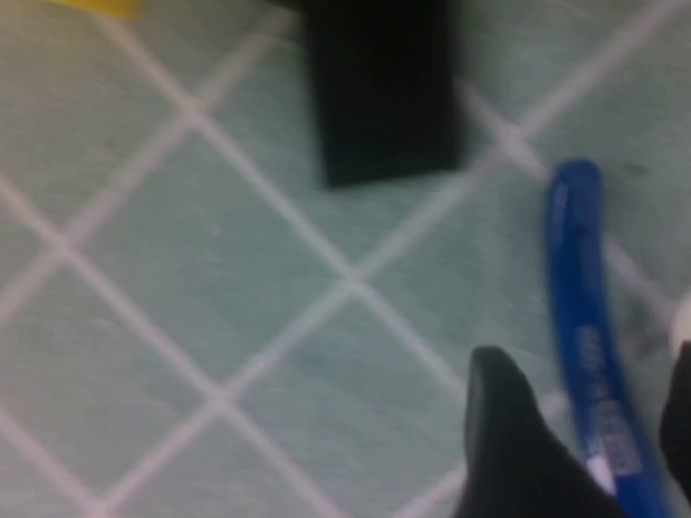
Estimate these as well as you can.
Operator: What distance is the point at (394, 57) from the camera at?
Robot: Approx. 0.139 m.
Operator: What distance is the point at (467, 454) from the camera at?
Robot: Approx. 0.154 m.
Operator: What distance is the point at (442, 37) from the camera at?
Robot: Approx. 0.137 m.
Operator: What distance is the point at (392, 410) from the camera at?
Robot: Approx. 0.155 m.
